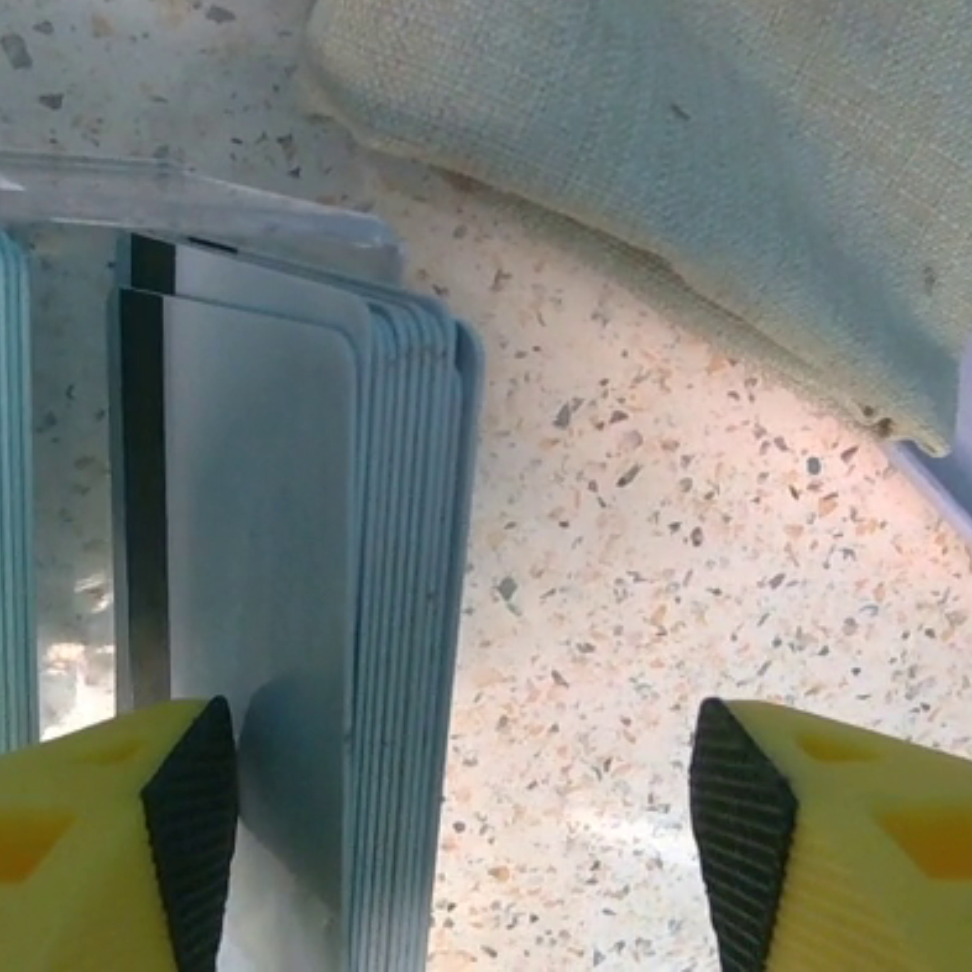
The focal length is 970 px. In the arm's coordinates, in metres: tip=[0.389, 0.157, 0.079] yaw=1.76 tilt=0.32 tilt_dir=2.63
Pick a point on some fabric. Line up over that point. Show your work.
Fabric: pixel (723, 33)
Spot straight below the gripper: (465, 748)
Gap right in the picture ≈ 0.045 m
Gap up in the picture ≈ 0.072 m
Picture right, in the arm's axes = (cos(yaw), sin(yaw)) = (cos(1.76), sin(1.76)) = (-0.188, 0.982)
Picture up, in the arm's axes = (-sin(yaw), cos(yaw)) = (-0.982, -0.188)
Move = gap right * picture right + gap up * picture up = 0.045 * (-0.188, 0.982) + 0.072 * (-0.982, -0.188) = (-0.079, 0.031) m
Target = tip + move = (0.389, 0.157) + (-0.079, 0.031) = (0.310, 0.188) m
Distance to move = sqrt((-0.079)^2 + 0.031^2) = 0.085 m
Already lined up (within 0.02 m)? 0.085 >= 0.02, so no
